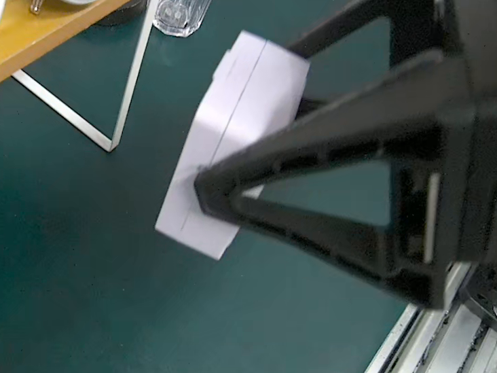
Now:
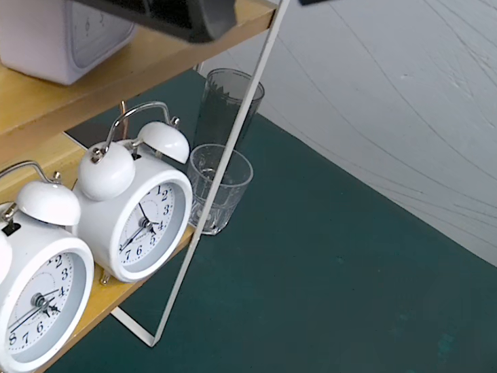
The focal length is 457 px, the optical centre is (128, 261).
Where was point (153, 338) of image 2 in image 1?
[109, 141]
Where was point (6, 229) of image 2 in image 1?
out of view
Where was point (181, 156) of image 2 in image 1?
out of view
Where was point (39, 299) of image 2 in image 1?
out of view
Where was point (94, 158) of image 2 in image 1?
out of view
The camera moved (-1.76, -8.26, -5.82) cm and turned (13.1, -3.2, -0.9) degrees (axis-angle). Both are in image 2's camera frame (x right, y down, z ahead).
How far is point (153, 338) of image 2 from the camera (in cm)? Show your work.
Same point in image 1: (109, 141)
Lens distortion: small, but non-square pixels can throw off triangulation
Estimated depth ≈ 50.0 cm
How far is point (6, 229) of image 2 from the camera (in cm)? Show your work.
Same point in image 1: out of view, so can't triangulate
Estimated depth ≈ 23.3 cm
